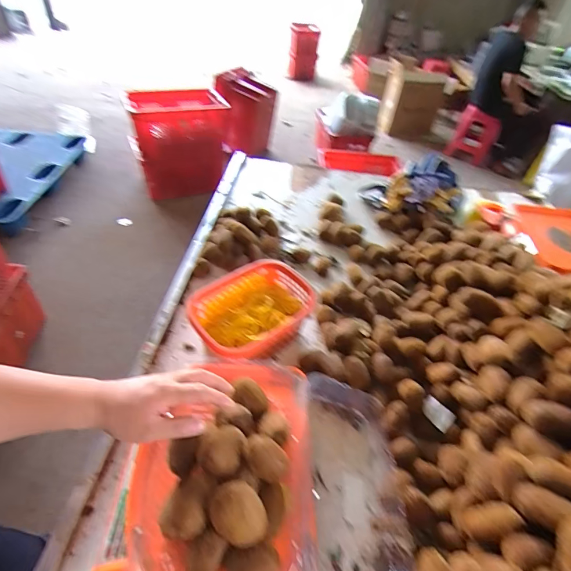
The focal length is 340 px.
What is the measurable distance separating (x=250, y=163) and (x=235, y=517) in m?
1.234

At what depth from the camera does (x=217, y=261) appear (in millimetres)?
919

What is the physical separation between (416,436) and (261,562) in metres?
0.359

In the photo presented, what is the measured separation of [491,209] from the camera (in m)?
1.212

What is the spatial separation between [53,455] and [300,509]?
1.296m

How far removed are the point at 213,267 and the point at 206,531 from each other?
0.627 m

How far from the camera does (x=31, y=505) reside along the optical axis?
1.171m

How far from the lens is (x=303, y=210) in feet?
3.832

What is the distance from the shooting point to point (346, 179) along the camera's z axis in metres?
1.353

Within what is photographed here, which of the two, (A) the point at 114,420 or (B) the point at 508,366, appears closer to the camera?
(A) the point at 114,420

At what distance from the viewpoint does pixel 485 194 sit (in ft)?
4.493

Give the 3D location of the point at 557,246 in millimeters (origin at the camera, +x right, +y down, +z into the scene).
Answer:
(786, -113, 992)

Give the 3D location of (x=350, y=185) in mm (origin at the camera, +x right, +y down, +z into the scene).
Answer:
(251, -385, 1317)

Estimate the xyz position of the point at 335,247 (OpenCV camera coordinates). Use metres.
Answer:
(0.146, -0.111, 1.006)

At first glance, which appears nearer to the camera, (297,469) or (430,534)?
(297,469)

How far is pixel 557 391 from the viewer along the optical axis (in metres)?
0.496

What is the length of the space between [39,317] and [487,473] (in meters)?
1.903

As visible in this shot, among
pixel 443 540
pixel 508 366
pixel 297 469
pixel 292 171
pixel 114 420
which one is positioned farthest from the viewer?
pixel 292 171

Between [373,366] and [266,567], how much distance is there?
38.9 cm

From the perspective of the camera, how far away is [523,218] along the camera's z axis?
106.9 cm

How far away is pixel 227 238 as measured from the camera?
0.930 meters

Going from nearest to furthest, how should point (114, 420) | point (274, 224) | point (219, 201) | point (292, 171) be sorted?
1. point (114, 420)
2. point (274, 224)
3. point (219, 201)
4. point (292, 171)

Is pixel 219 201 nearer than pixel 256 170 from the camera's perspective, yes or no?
Yes
